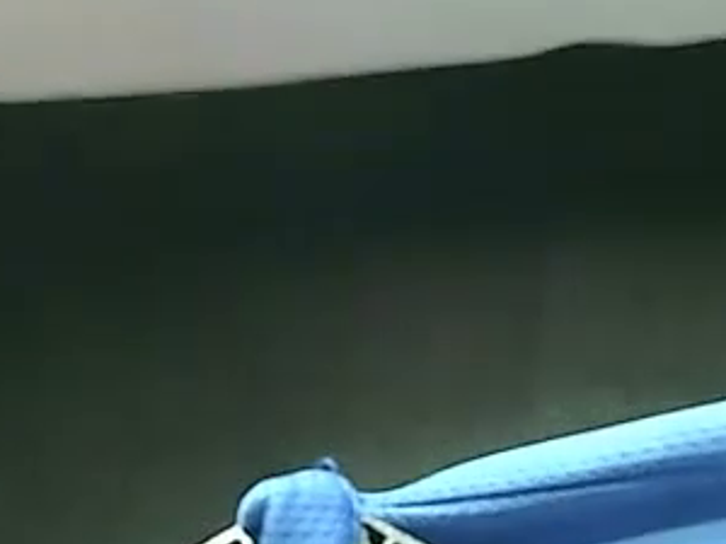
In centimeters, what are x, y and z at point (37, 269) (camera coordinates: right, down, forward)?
(-15.2, -0.1, 52.3)

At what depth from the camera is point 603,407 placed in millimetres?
393

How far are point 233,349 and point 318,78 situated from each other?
155 mm

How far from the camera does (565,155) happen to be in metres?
0.466

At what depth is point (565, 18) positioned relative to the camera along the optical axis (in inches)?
19.44

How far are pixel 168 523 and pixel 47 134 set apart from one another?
244 mm

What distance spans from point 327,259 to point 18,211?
17.3cm

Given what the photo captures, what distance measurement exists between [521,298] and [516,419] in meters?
0.054

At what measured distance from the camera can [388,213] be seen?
0.477 metres

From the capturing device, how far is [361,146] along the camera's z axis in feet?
1.659

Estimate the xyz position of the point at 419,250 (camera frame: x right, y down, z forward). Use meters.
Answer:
(0.024, -0.009, 0.461)

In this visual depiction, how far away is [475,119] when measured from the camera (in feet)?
1.619

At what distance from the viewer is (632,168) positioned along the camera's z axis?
0.452 metres

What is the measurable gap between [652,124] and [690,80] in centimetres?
2.8

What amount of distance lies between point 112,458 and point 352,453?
4.06 inches

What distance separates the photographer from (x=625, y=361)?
0.400 m

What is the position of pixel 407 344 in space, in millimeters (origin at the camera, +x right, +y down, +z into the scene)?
(18, 29, 435)

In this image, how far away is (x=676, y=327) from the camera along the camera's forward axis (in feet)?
1.319
